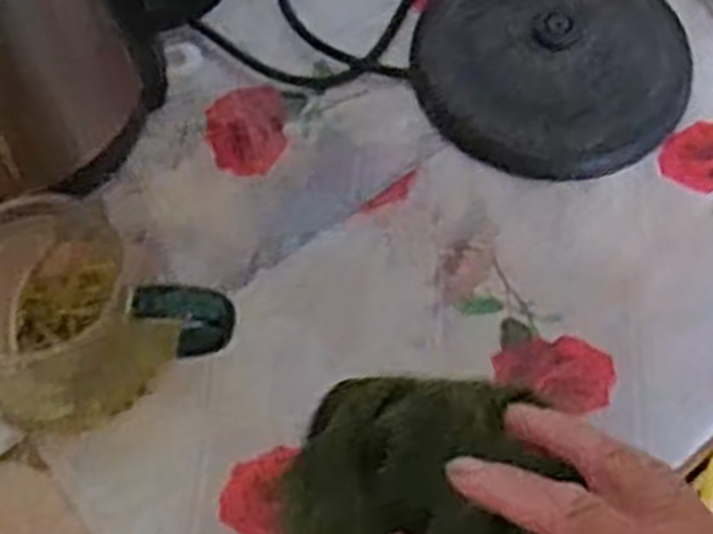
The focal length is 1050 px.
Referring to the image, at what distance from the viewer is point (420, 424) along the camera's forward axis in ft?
1.25

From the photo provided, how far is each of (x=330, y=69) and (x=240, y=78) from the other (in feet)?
0.17

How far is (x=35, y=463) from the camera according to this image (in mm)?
488

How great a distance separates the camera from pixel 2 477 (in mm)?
486

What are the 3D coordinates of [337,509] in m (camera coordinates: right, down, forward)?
(-0.007, 0.084, 0.373)

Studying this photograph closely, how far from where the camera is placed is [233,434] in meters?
0.49

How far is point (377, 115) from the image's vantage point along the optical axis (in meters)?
0.57

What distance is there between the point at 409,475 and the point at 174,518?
14.9 centimetres

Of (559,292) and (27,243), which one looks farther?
(559,292)

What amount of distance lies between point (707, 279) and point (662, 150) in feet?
0.25

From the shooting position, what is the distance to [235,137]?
1.878ft

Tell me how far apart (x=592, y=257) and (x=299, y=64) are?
194mm

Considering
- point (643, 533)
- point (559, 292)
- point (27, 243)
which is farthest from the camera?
point (559, 292)

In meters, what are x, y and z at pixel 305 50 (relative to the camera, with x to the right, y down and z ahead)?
(-0.029, -0.123, 0.588)

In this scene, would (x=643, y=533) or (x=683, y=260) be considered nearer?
(x=643, y=533)

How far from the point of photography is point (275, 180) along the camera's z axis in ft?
1.85

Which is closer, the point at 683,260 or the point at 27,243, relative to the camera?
the point at 27,243

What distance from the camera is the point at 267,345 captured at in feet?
1.68

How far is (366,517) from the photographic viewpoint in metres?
0.37

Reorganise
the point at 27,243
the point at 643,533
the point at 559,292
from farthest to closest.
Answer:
1. the point at 559,292
2. the point at 27,243
3. the point at 643,533

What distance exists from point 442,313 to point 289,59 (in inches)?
6.80

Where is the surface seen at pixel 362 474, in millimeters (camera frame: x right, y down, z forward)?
(2, 72, 375)

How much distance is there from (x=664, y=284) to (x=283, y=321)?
19.1 centimetres
